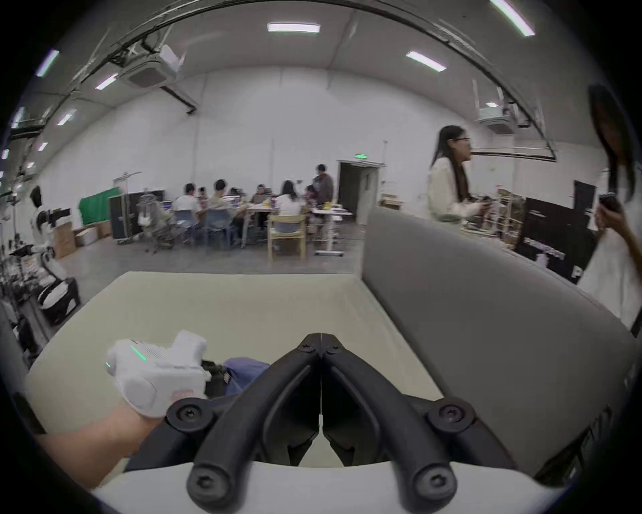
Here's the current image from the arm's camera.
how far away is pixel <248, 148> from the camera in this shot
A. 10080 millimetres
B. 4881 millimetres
B

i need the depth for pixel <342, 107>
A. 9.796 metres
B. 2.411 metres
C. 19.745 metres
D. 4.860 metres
D

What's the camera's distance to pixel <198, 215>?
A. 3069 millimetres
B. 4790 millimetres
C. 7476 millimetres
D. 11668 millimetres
A

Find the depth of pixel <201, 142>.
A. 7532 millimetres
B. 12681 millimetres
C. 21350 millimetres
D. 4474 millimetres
D

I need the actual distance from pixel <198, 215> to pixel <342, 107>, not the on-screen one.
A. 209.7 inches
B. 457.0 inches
A

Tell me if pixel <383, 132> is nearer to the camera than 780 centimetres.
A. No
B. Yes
B

